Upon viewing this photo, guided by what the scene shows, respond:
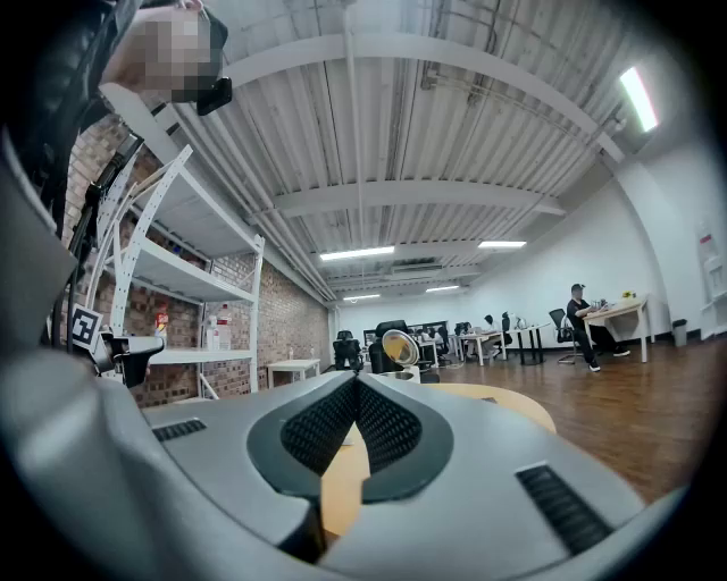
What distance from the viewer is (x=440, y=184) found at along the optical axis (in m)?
1.955

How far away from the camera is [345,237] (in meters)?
3.093

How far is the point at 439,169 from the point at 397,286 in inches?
133.80

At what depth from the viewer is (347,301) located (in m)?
4.989

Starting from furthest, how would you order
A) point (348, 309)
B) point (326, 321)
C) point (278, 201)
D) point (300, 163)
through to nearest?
point (326, 321) > point (348, 309) > point (278, 201) > point (300, 163)

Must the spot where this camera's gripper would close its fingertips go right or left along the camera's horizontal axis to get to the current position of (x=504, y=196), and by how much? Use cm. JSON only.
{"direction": "right", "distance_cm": 214.0}

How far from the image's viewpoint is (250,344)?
109.8 centimetres

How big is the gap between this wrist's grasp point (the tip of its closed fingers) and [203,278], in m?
1.010

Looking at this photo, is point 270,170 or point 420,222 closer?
point 270,170

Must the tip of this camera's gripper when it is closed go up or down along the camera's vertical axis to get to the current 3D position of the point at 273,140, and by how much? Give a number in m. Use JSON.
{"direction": "up", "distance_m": 1.548}

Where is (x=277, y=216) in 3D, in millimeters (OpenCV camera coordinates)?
(-1010, -875, 1849)

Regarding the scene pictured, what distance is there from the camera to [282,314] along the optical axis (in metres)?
2.795

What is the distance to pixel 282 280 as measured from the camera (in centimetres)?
290.6

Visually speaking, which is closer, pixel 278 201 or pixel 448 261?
pixel 278 201

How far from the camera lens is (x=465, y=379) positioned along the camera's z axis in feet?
8.616

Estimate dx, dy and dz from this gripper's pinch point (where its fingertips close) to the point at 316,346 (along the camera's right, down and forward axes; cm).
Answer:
(-120.3, 147.6, 423.0)

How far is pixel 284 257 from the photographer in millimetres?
3023

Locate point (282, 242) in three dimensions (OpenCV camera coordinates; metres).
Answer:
(-1.148, -0.674, 2.297)

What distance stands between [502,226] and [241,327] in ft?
16.046

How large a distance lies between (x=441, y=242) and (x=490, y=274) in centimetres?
215.7

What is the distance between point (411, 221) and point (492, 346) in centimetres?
363.9

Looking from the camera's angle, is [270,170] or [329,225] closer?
[270,170]

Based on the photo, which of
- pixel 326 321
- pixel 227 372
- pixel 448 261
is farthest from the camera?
pixel 326 321

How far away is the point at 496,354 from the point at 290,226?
211.60 inches

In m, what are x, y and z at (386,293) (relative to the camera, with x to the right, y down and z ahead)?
(0.707, 0.124, 4.872)

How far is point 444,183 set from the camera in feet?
6.424

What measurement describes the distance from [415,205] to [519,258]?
3.140 metres
